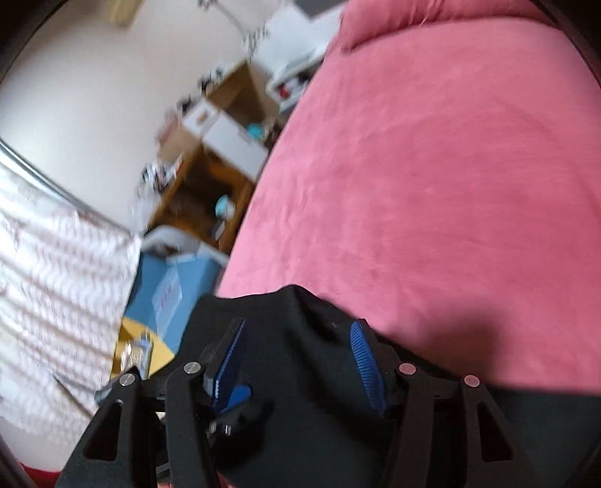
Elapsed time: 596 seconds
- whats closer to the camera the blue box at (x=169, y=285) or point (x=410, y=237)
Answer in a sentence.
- Pretty sure it's point (x=410, y=237).
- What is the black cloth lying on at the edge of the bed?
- The pink bed cover
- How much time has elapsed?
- 596 seconds
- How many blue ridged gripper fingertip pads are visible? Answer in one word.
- Two
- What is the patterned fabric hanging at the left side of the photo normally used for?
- It is a curtain, normally used to cover a window and block light or give privacy.
